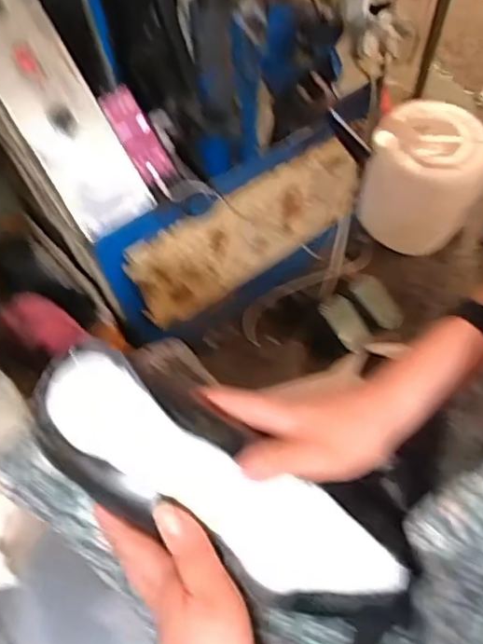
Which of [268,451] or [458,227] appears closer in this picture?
[268,451]

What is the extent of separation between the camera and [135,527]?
1.212 ft

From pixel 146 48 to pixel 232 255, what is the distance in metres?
0.485

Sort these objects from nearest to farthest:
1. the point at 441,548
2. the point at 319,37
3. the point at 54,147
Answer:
1. the point at 441,548
2. the point at 319,37
3. the point at 54,147

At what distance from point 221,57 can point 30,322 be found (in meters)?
0.523

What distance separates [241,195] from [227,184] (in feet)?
0.214

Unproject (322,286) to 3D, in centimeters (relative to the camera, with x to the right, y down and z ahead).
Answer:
(22.3, -10.0, 151.3)

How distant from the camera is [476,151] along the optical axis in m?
1.351

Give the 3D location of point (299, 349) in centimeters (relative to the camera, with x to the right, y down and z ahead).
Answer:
(13.1, 5.7, 123.3)

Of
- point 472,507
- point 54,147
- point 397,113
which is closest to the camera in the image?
point 472,507

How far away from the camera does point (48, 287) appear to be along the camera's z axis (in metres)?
1.179

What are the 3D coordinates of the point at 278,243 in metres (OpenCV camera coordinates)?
(0.086, -0.183, 1.270)

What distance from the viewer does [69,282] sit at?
1189 mm

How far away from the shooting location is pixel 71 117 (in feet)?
2.888

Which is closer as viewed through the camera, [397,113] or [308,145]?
[308,145]

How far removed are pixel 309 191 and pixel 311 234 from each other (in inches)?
6.55

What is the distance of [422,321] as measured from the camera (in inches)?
56.65

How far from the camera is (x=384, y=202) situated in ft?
4.685

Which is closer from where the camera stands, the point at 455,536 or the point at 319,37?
the point at 455,536

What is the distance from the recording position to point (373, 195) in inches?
55.77

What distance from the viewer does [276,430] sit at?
1.304 feet

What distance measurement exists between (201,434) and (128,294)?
2.509 feet

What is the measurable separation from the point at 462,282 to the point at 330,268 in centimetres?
40.7
